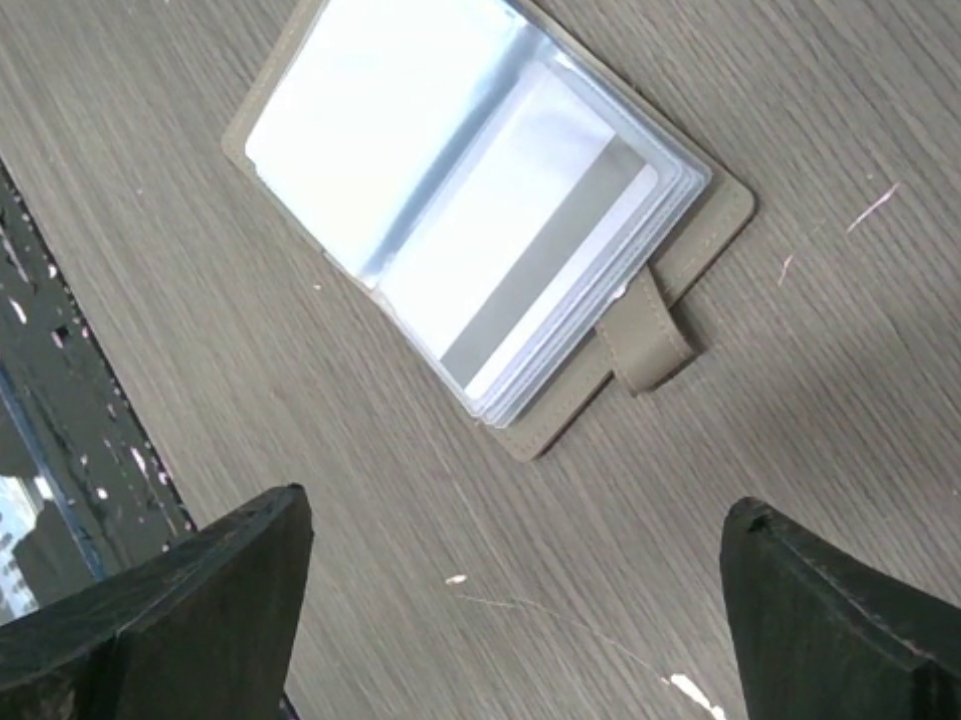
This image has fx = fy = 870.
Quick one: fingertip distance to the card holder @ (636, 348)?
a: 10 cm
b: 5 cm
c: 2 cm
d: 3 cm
a
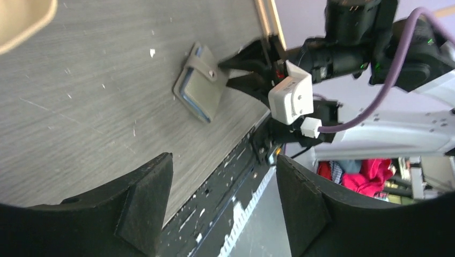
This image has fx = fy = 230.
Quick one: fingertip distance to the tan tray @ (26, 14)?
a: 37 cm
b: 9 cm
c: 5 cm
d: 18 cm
d
